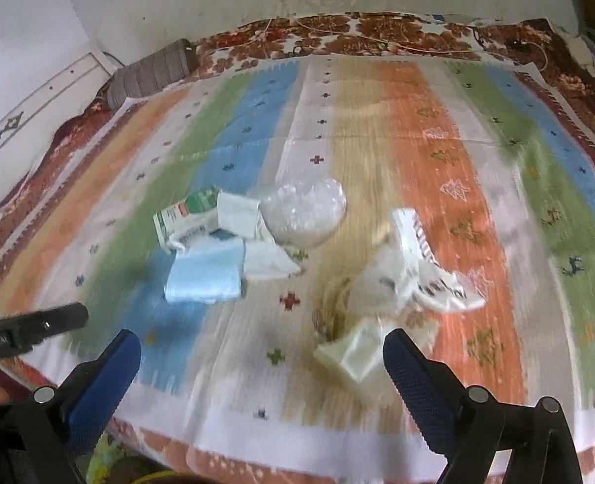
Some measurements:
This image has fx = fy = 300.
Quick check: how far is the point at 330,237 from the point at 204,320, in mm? About 167 mm
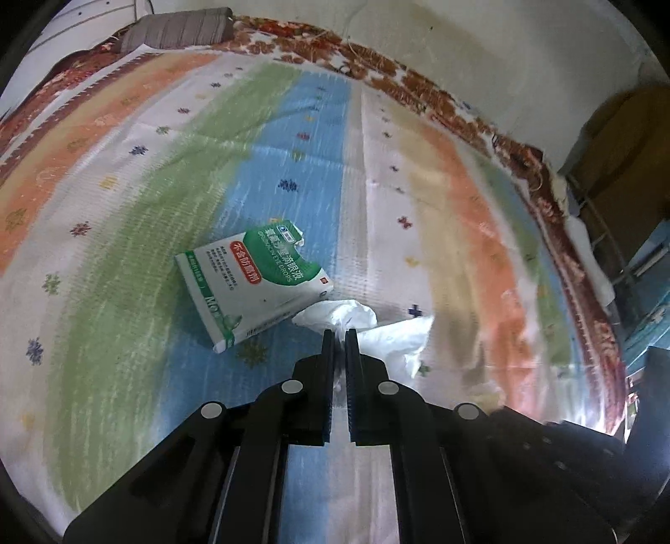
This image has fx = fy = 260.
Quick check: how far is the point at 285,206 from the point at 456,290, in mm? About 204 mm
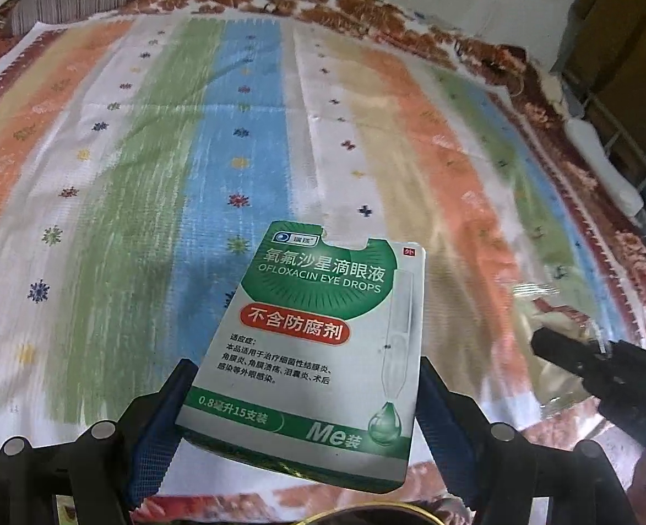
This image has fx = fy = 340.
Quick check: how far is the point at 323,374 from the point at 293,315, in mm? About 24 mm
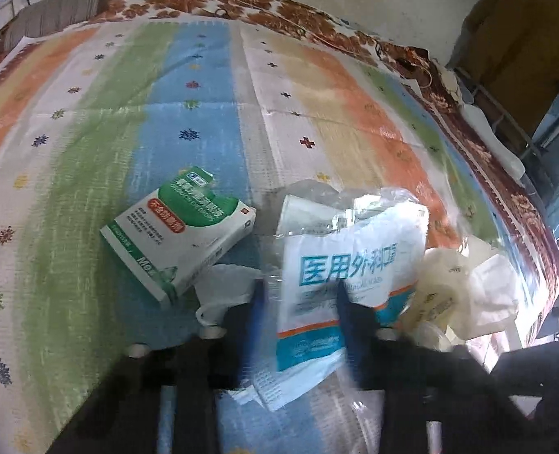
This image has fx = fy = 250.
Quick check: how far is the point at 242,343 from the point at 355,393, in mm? About 130 mm
